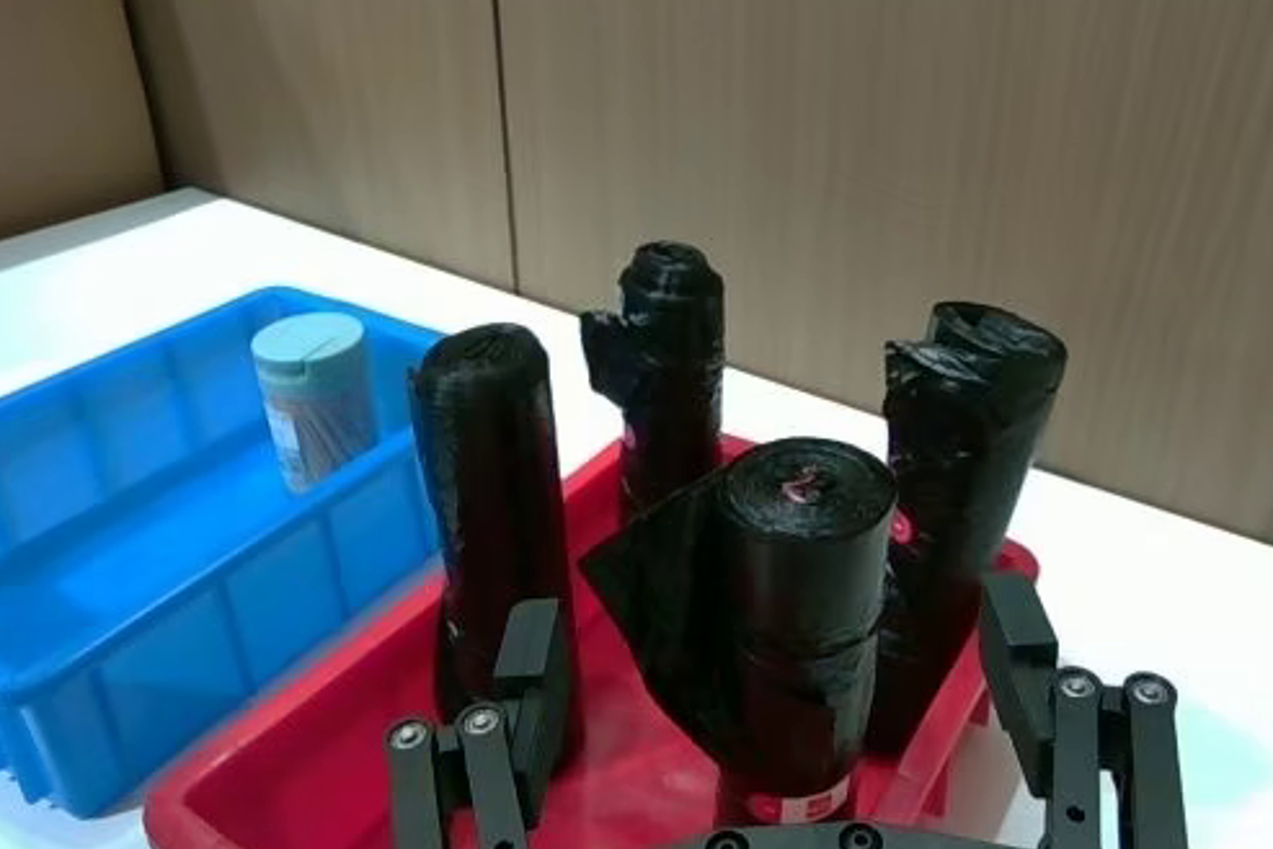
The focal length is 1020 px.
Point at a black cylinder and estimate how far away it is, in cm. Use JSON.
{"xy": [659, 349], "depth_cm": 37.1}
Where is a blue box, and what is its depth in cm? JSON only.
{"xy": [130, 574], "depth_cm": 44.3}
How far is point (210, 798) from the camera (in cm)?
27.6
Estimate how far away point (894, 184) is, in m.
0.53
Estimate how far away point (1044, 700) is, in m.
0.14
